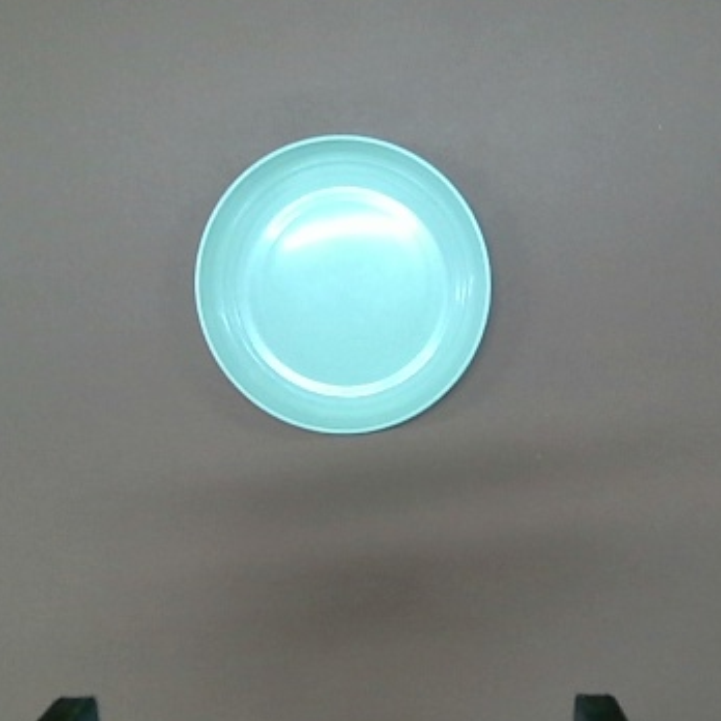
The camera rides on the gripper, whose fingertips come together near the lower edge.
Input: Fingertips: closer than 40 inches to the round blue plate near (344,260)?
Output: Yes.
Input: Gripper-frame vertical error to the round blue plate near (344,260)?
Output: Up 5.1 inches.
